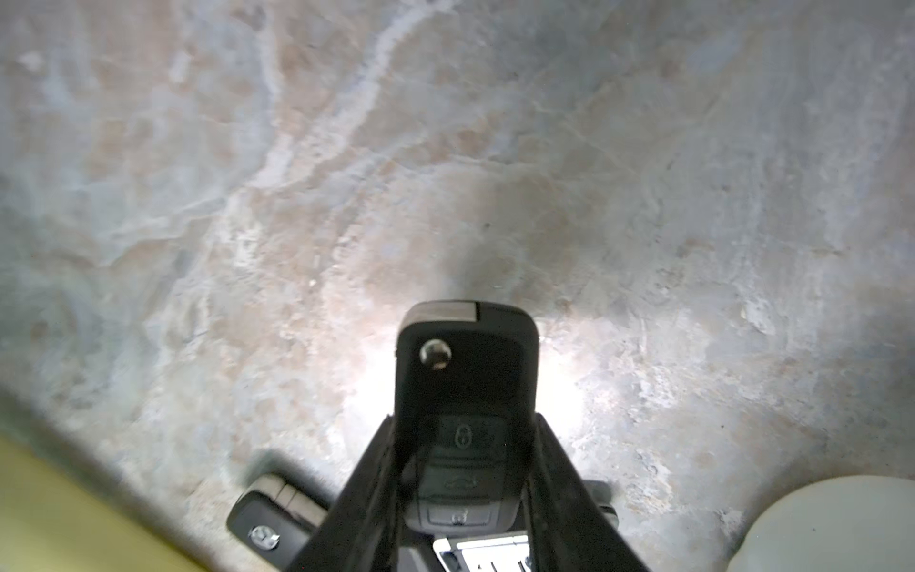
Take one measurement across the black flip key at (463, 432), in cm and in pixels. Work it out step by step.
Physical span ≈ 5.9 cm
Edge pixels: (459, 535), (469, 302)
Span in pixels = sqrt((469 - 459)^2 + (535 - 302)^2) = 233 px
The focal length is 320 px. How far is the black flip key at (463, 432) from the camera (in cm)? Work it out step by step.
Depth = focal length * physical span / span in pixels = 320 * 5.9 / 233 = 8.1 cm
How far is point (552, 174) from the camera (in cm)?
11.0
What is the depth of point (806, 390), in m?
0.12
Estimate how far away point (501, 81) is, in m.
0.10
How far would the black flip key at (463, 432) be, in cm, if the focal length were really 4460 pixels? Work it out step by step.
Depth = focal length * physical span / span in pixels = 4460 * 5.9 / 233 = 112.9 cm
